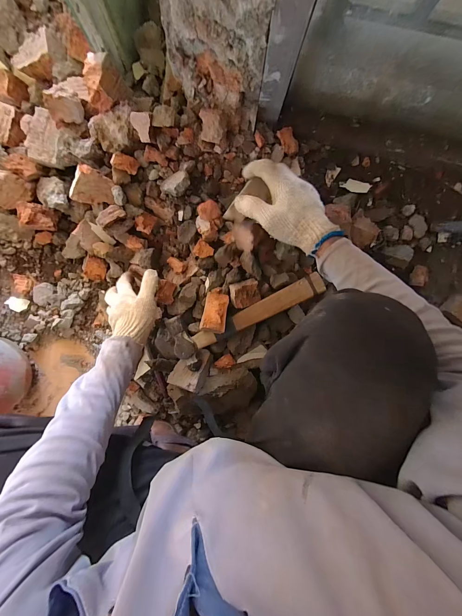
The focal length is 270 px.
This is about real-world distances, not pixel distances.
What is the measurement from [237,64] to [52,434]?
517 mm

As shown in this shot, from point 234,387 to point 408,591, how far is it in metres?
0.40

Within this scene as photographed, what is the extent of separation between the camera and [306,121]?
488 millimetres

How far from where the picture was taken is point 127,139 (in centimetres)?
43.3

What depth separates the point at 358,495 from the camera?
0.675 feet

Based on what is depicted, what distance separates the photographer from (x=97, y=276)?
0.55 metres

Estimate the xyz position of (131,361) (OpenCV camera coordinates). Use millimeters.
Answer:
(-151, 81, 406)

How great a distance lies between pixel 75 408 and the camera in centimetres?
32.9

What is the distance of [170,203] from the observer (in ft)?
1.64

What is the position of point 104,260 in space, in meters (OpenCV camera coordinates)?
(-0.259, -0.096, 0.548)

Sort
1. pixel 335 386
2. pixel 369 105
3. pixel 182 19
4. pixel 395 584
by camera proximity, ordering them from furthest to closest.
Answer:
pixel 369 105 → pixel 182 19 → pixel 335 386 → pixel 395 584

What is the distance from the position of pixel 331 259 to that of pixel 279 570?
307 mm

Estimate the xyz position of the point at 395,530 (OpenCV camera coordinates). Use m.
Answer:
(0.106, 0.143, 0.172)

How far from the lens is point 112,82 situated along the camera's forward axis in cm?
40.3

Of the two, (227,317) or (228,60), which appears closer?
(228,60)

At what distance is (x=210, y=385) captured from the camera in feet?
1.78

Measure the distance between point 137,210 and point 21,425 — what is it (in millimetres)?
370

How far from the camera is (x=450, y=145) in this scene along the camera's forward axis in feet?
1.58

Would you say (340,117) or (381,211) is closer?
(340,117)

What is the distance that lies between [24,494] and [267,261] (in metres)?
0.44

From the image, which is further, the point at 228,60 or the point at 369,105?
the point at 369,105

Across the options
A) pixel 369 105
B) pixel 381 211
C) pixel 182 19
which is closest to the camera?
pixel 182 19

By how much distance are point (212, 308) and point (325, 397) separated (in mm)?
274
